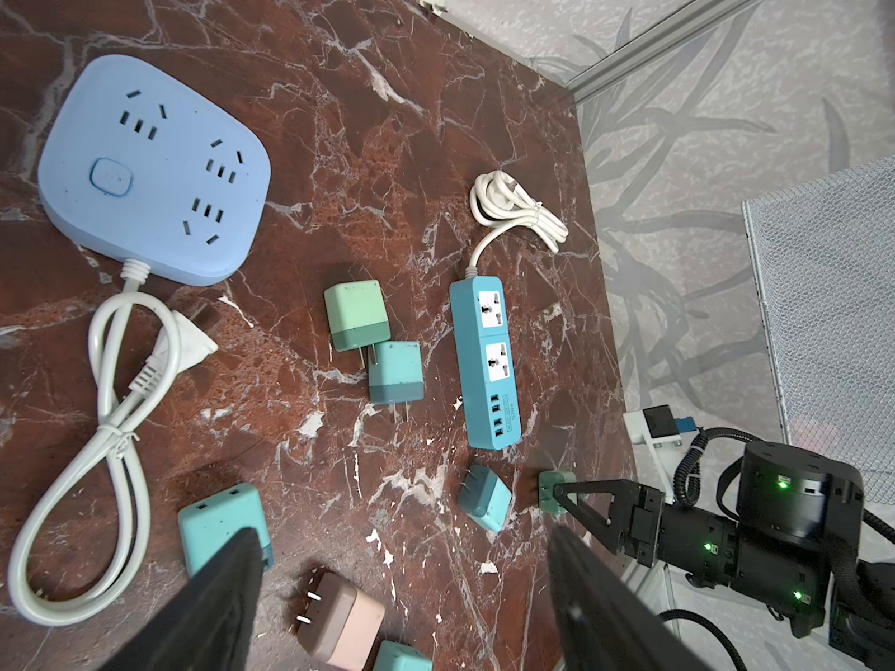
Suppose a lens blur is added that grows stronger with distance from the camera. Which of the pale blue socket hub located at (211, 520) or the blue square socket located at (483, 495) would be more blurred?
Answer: the blue square socket
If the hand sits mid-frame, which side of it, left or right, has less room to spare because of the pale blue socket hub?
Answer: left
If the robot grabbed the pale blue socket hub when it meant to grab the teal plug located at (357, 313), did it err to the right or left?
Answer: left
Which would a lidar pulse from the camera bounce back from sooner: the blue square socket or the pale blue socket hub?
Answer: the pale blue socket hub
